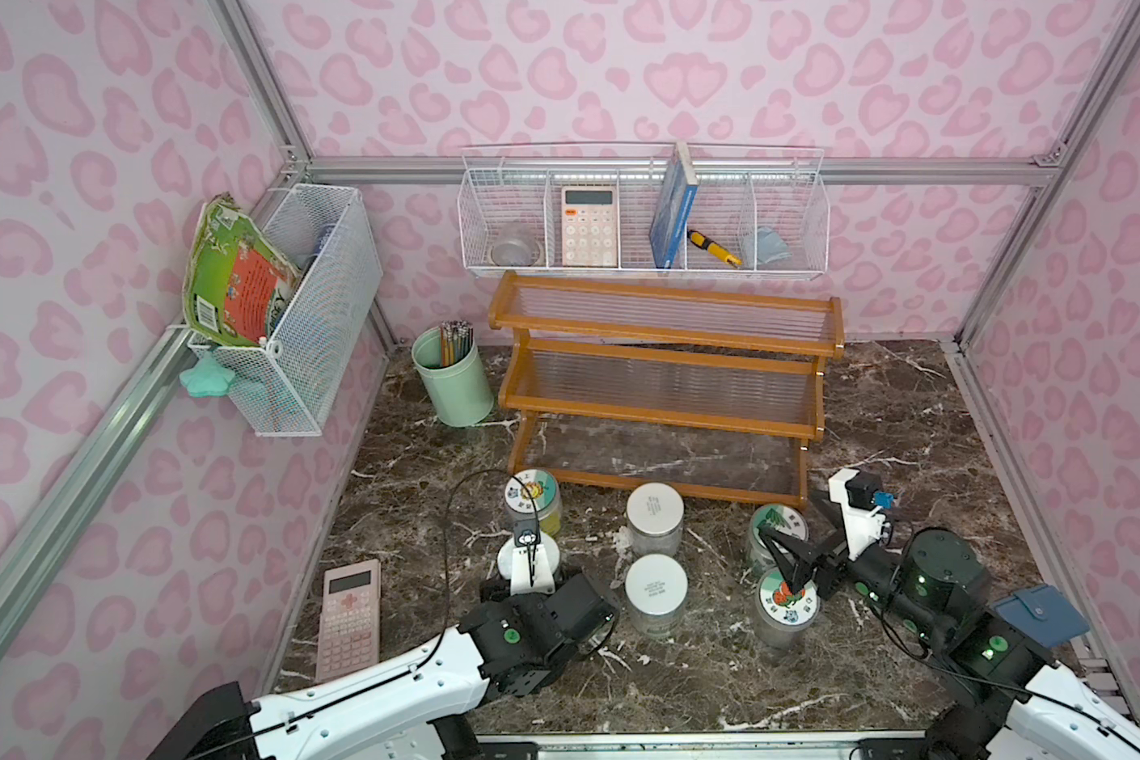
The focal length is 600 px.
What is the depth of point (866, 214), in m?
1.061
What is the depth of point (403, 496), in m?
1.014
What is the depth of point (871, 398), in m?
1.139
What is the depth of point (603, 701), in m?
0.808
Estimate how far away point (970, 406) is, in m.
1.143
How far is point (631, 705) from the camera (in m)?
0.805
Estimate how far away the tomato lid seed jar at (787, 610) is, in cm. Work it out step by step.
Actual size ≈ 7.8 cm
Edges: (757, 606), (817, 614)
Size in the image = √((817 - 757)² + (614 - 606)²) = 61 px
Depth = focal length × actual size / size in the image = 600 × 7.8 / 61 = 76.7 cm
